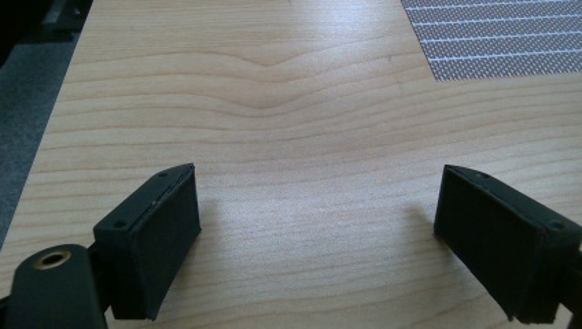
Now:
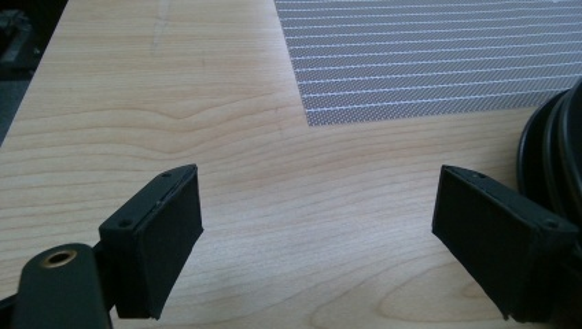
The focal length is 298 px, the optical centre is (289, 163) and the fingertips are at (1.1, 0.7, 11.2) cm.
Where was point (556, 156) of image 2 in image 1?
out of view
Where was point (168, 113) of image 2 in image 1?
[252, 58]
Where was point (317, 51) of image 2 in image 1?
out of view
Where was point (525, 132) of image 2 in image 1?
out of view
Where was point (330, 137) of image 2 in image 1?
[466, 95]
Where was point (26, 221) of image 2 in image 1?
[93, 187]
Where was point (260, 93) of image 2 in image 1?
[365, 37]
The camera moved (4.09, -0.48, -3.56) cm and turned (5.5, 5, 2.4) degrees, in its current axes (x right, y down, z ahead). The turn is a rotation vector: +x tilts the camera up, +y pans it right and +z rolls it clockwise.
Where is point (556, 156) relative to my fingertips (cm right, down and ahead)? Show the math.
In image 1: out of view, so can't triangulate
Depth ≈ 11.8 cm
Right of the camera = (x − centre x) × depth / focal length = (556 − 289) × 11.8 / 298 = 10.6 cm
Down from the camera = (y − centre y) × depth / focal length = (156 − 163) × 11.8 / 298 = -0.3 cm
From the fingertips = (right, down, depth) − fingertips = (10.6, -0.3, 11.8) − (1.1, 0.7, 11.2) = (9.5, -1.0, 0.6) cm
If I closed now, would that point be between the fingertips? no
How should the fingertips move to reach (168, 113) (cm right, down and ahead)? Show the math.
In image 1: (252, 58)
Lens distortion: small
Corrected for the turn = (252, 58) rotated by (-5.5, -5, -2.4) degrees = (223, 90)
Disparity in x = 223 − 168 = 55 px
Pixels from centre = 223 − 289 = -66 px
Depth = (focal length × move right − pixels from centre × move ahead) / disparity = (298 × 4.09 − (-66) × (-3.56)) / 55 = (1218.82 − 234.96) / 55 = 983.86 / 55 = 17.9 cm
Right of the camera = (x − centre x) × depth / focal length = (168 − 289) × 17.9 / 298 = -7.3 cm
Down from the camera = (y − centre y) × depth / focal length = (113 − 163) × 17.9 / 298 = -3.0 cm
From the fingertips = (right, down, depth) − fingertips = (-7.3, -3.0, 17.9) − (1.1, 0.7, 11.2) = (-8.4, -3.7, 6.7) cm
If I closed now, would that point be between the fingertips? no
